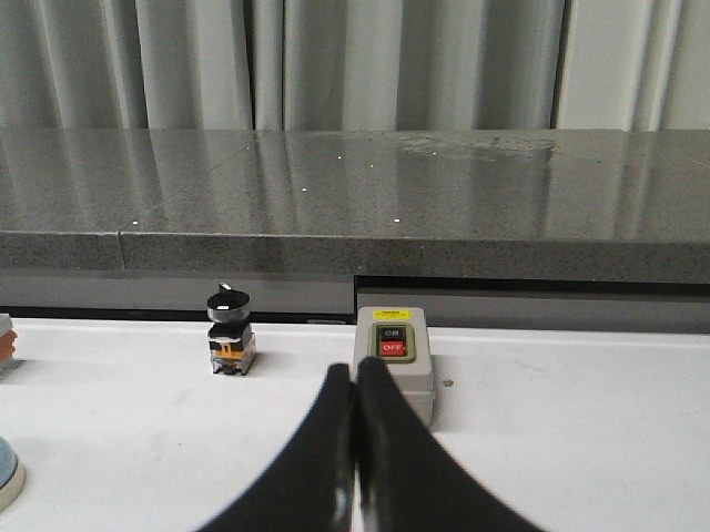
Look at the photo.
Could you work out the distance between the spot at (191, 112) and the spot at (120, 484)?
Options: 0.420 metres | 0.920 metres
0.920 metres
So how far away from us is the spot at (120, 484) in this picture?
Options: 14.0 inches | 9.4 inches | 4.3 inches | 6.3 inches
14.0 inches
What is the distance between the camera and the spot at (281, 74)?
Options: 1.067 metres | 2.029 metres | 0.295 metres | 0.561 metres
1.067 metres
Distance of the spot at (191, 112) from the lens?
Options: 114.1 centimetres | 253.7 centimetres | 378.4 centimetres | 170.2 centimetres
114.1 centimetres
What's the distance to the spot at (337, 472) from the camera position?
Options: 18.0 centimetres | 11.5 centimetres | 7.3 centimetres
7.3 centimetres
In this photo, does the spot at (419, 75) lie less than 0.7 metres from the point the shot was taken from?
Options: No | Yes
No
